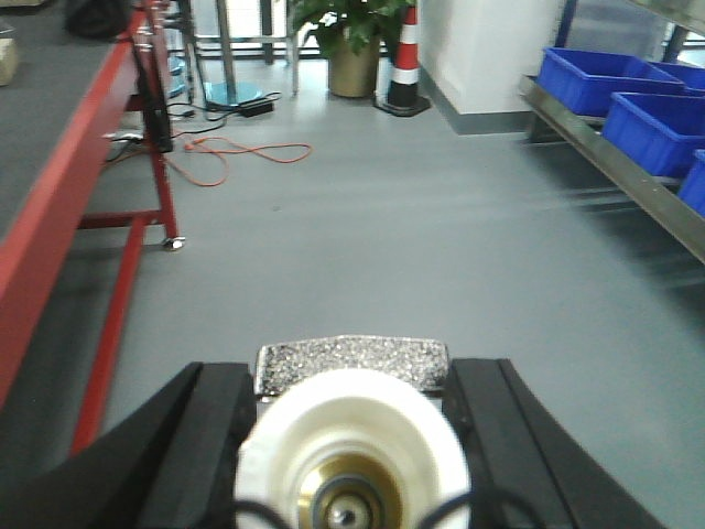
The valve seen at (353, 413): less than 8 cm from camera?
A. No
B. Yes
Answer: A
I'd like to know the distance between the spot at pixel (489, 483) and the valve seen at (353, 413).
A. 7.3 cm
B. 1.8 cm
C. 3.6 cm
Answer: C
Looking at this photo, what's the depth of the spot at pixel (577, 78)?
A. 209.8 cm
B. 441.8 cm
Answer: A
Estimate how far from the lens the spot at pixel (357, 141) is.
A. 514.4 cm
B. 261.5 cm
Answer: B
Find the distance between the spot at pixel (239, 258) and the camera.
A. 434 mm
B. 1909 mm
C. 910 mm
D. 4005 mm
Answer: B
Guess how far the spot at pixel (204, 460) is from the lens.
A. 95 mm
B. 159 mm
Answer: A
